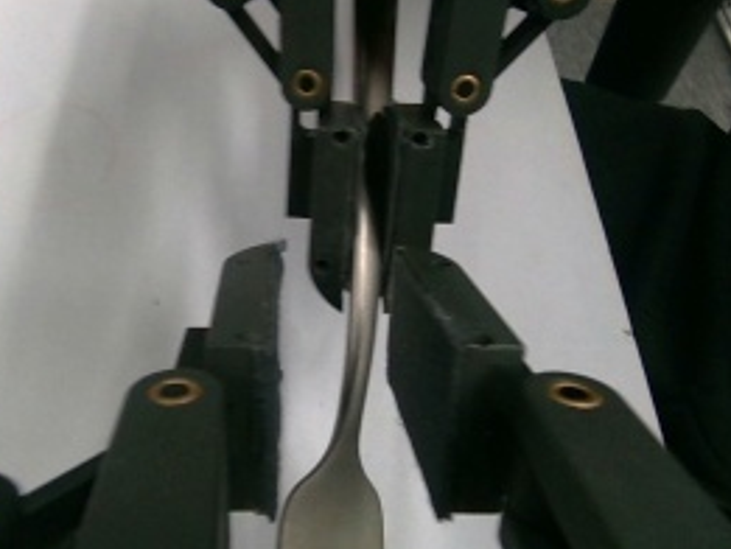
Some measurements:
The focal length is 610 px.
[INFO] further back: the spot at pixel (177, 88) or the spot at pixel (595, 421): spot at pixel (177, 88)
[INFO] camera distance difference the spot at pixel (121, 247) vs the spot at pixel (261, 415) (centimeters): 9
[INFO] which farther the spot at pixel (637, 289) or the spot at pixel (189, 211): spot at pixel (637, 289)
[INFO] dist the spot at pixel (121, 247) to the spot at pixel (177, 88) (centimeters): 6
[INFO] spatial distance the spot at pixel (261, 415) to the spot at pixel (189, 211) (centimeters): 11
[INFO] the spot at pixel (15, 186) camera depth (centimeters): 16
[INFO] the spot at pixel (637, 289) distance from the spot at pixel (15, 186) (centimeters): 22
